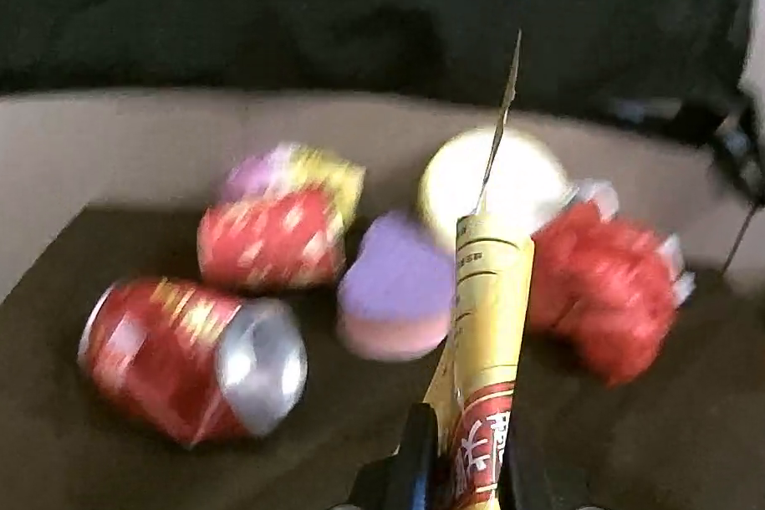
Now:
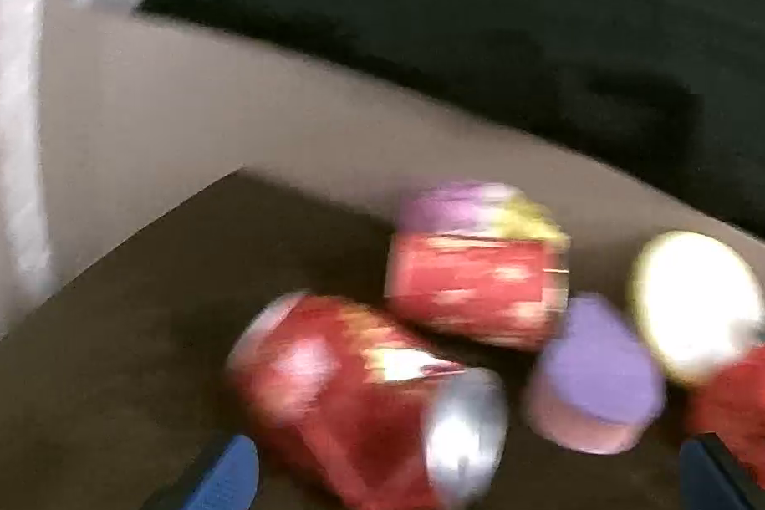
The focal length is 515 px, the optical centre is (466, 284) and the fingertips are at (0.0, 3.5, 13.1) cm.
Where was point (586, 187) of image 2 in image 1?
[372, 121]
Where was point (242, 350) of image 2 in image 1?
[84, 343]
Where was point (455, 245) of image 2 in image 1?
[244, 210]
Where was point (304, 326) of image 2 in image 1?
[121, 309]
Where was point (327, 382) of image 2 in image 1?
[143, 349]
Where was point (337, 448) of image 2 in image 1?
[159, 400]
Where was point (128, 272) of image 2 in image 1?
[11, 318]
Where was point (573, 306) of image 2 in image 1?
[367, 232]
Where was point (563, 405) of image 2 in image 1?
[360, 320]
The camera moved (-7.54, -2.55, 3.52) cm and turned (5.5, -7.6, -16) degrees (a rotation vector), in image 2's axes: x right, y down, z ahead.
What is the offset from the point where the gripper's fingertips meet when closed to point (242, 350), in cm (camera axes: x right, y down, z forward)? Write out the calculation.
Same point in image 1: (84, 343)
Lens distortion: too large to triangulate
Estimated depth ~ 18.0 cm
Right of the camera ~ -8.5 cm
Down from the camera ~ 2.5 cm
From the fingertips = (right, down, depth) - fingertips = (-8.5, 2.5, 18.0) - (0.0, 3.5, 13.1) = (-8.5, -1.0, 4.9) cm
Between the fingers? no
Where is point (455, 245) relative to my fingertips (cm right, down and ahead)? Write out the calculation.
Same point in image 1: (244, 210)
Lens distortion: too large to triangulate
Estimated depth ~ 27.4 cm
Right of the camera = (x - centre x) * depth / focal length = (455 - 466) * 27.4 / 515 = -0.6 cm
Down from the camera = (y - centre y) * depth / focal length = (245 - 284) * 27.4 / 515 = -2.1 cm
From the fingertips = (right, down, depth) - fingertips = (-0.6, -2.1, 27.4) - (0.0, 3.5, 13.1) = (-0.6, -5.6, 14.3) cm
Between the fingers? no
